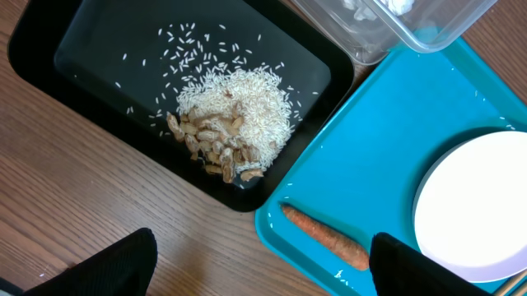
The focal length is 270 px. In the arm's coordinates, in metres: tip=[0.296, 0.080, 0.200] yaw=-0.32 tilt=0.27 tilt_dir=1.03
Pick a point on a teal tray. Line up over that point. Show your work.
Teal tray: pixel (432, 101)
Going straight down, the gripper lands at: (252, 145)
Gap right in the picture ≈ 0.200 m
Gap up in the picture ≈ 0.047 m
Picture right, in the arm's axes = (cos(yaw), sin(yaw)) = (cos(-0.32), sin(-0.32)) = (0.949, -0.315)
Picture up, in the arm's axes = (-sin(yaw), cos(yaw)) = (0.315, 0.949)
Move = gap right × picture right + gap up × picture up = 0.200 × (0.949, -0.315) + 0.047 × (0.315, 0.949) = (0.205, -0.018) m
New position = tip + move = (0.296, 0.080) + (0.205, -0.018) = (0.501, 0.062) m
Length of the move = √(0.205² + (-0.018)²) = 0.206 m
Lined up to begin with (within 0.02 m)? 0.206 ≥ 0.02, so no
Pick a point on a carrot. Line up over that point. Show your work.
Carrot: pixel (342, 247)
Going straight down, the gripper lands at: (252, 145)
Gap right in the picture ≈ 0.102 m
Gap up in the picture ≈ -0.117 m
Picture right, in the arm's axes = (cos(yaw), sin(yaw)) = (cos(-0.32), sin(-0.32)) = (0.949, -0.315)
Picture up, in the arm's axes = (-sin(yaw), cos(yaw)) = (0.315, 0.949)
Move = gap right × picture right + gap up × picture up = 0.102 × (0.949, -0.315) + (-0.117) × (0.315, 0.949) = (0.060, -0.143) m
New position = tip + move = (0.296, 0.080) + (0.060, -0.143) = (0.356, -0.063) m
Length of the move = √(0.060² + (-0.143)²) = 0.155 m
Lined up to begin with (within 0.02 m)? 0.155 ≥ 0.02, so no
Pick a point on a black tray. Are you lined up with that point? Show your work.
Black tray: pixel (68, 44)
Going straight down, the gripper lands at: (252, 145)
Gap right in the picture ≈ -0.184 m
Gap up in the picture ≈ 0.101 m
Picture right, in the arm's axes = (cos(yaw), sin(yaw)) = (cos(-0.32), sin(-0.32)) = (0.949, -0.315)
Picture up, in the arm's axes = (-sin(yaw), cos(yaw)) = (0.315, 0.949)
Move = gap right × picture right + gap up × picture up = -0.184 × (0.949, -0.315) + 0.101 × (0.315, 0.949) = (-0.143, 0.154) m
New position = tip + move = (0.296, 0.080) + (-0.143, 0.154) = (0.153, 0.234) m
Length of the move = √((-0.143)² + 0.154²) = 0.210 m
Lined up (within 0.02 m)? 0.210 ≥ 0.02, so no
